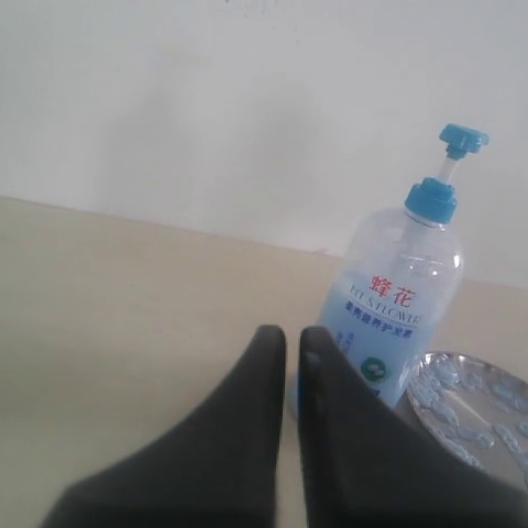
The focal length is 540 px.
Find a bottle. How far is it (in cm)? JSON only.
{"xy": [399, 274], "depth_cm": 36.7}
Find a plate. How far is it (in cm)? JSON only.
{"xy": [491, 418], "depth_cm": 50.0}
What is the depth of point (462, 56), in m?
0.644
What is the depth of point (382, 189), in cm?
71.8
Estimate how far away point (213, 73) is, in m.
0.588
